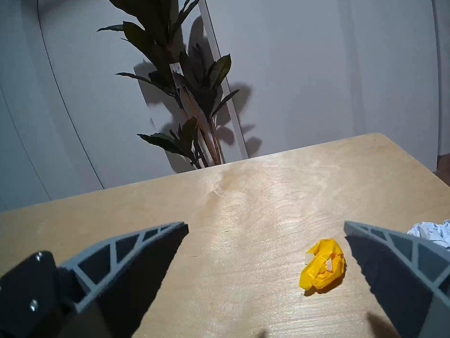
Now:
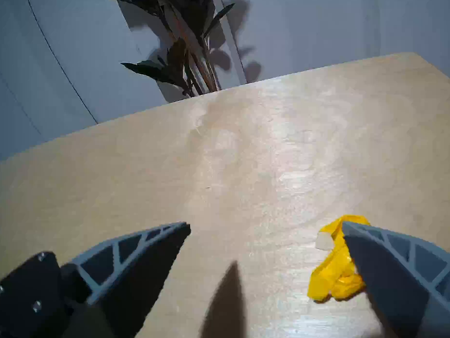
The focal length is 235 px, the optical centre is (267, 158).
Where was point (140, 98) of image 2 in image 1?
[147, 166]
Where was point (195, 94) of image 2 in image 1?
[203, 164]
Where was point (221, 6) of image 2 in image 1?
[228, 91]
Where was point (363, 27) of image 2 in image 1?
[350, 108]
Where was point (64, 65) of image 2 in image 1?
[79, 129]
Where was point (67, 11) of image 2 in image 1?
[87, 81]
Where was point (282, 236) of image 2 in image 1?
[282, 259]
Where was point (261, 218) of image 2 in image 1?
[267, 249]
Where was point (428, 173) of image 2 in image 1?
[381, 216]
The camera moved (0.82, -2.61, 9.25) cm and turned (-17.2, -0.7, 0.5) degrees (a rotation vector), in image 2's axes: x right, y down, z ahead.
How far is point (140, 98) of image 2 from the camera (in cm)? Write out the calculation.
Match in image 1: (147, 166)
Lens distortion: too large to triangulate
Estimated depth ≈ 162.4 cm
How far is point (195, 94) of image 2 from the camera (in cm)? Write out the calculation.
Match in image 1: (203, 164)
Lens distortion: small
Corrected for the turn = (203, 164) rotated by (17.2, 0.7, -0.5) degrees = (203, 92)
Parallax in x = 203 - 195 = 8 px, too small to triangulate
Estimated depth ≈ 132.3 cm
